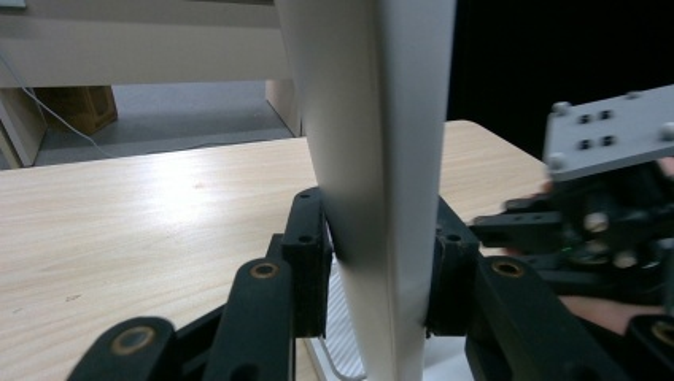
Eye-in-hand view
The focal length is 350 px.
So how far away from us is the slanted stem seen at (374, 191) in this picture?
5.9 centimeters
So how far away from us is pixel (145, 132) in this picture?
176.4 centimeters
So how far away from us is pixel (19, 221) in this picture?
31.5 centimeters
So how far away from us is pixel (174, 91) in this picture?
221.9 centimeters
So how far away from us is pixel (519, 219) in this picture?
20.4 centimeters
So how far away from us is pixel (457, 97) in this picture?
145.4 centimeters
